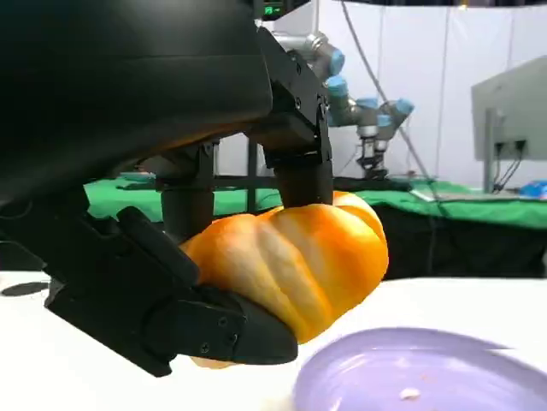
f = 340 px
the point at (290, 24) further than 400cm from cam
no
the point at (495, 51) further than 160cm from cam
yes
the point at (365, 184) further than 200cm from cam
no
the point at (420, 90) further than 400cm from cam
no
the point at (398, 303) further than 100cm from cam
no
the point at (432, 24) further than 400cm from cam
no
